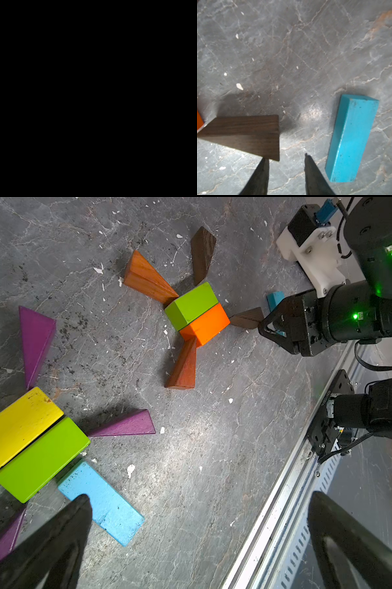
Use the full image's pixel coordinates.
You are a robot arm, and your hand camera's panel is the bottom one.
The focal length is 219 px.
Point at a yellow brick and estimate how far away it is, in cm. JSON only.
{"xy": [9, 429], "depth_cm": 16.2}
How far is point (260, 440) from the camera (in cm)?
34.3
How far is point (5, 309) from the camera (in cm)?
19.0
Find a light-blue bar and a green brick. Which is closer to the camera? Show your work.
Light-blue bar: at (104, 506), depth ≈ 20.5 cm
Green brick: at (41, 460), depth ≈ 17.1 cm
Compare the depths: 17.1 < 20.5
Answer: green brick
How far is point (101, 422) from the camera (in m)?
0.224
